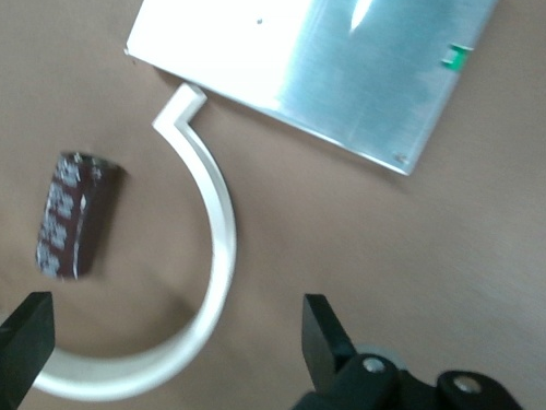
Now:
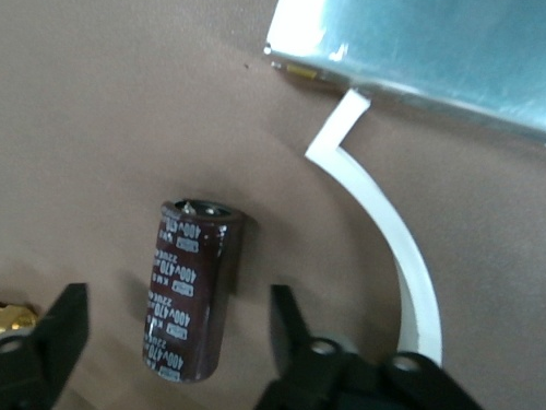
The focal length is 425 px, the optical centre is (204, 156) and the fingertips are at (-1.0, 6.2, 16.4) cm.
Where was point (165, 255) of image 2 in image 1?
[54, 186]
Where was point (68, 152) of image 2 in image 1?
[1, 110]
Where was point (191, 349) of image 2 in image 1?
[66, 253]
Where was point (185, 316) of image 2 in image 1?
[63, 229]
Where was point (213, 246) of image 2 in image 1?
[87, 183]
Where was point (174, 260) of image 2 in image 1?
[59, 190]
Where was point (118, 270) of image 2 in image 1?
[26, 198]
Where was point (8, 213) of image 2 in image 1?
out of view
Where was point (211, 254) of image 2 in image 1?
[85, 188]
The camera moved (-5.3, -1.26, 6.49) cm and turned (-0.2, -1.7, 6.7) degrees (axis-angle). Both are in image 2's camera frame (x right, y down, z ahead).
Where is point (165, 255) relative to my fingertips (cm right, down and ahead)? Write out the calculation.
Same point in image 1: (54, 186)
Lens distortion: small
With the camera's turn undone = (54, 186) rotated by (0.2, 1.7, -6.7) degrees = (72, 201)
Disparity in x = 72 - 165 = -93 px
Pixels from centre = 72 - 204 = -132 px
Depth = (focal length · move right - pixels from centre · move ahead) / disparity = (425 · (-5.3) - (-132) · 6.49) / (-93) = (-2252.5 - (-856.68)) / (-93) = -1395.82 / (-93) = 15.0 cm
Right of the camera = (x - centre x) · depth / focal length = (165 - 204) · 15.0 / 425 = -1.4 cm
Down from the camera = (y - centre y) · depth / focal length = (255 - 156) · 15.0 / 425 = 3.5 cm
From the fingertips = (right, down, depth) - fingertips = (-1.4, 3.5, 15.0) - (-1.0, 6.2, 16.4) = (-0.4, -2.7, -1.4) cm
Between the fingers? no
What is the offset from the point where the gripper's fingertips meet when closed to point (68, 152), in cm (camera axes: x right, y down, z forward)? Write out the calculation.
Same point in image 1: (1, 110)
Lens distortion: small
With the camera's turn undone = (1, 110) rotated by (0.2, 1.7, -6.7) degrees = (12, 132)
Disparity in x = 12 - 68 = -56 px
Pixels from centre = 12 - 204 = -192 px
Depth = (focal length · move right - pixels from centre · move ahead) / disparity = (425 · (-5.3) - (-192) · 6.49) / (-56) = (-2252.5 - (-1246.08)) / (-56) = -1006.42 / (-56) = 18.0 cm
Right of the camera = (x - centre x) · depth / focal length = (68 - 204) · 18.0 / 425 = -5.8 cm
Down from the camera = (y - centre y) · depth / focal length = (152 - 156) · 18.0 / 425 = -0.2 cm
From the fingertips = (right, down, depth) - fingertips = (-5.8, -0.2, 18.0) - (-1.0, 6.2, 16.4) = (-4.8, -6.4, 1.6) cm
Between the fingers? no
